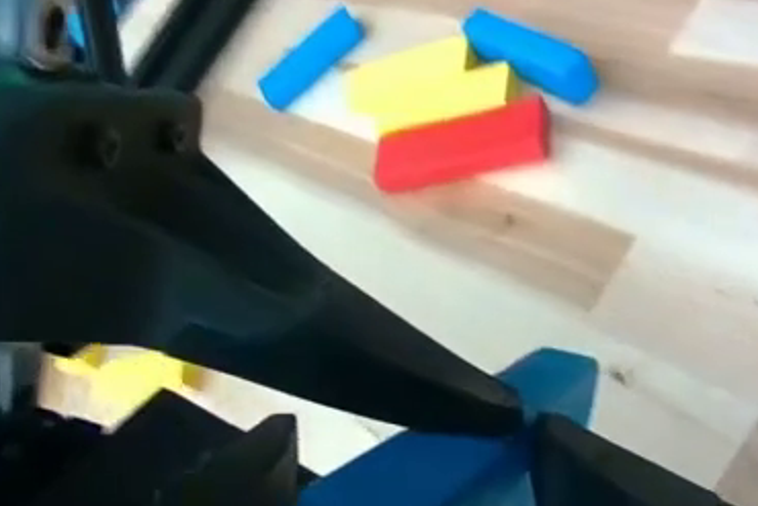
If you rotated this photo by 180 degrees, would the red block at <443, 152> be the higher of the two, compared with the blue block at <330, 41>?
yes

Viewing this photo on a small screen that starts at the top and scrolls down, which of the red block at <443, 152> or the blue block at <330, 41> comes into view first?
the blue block

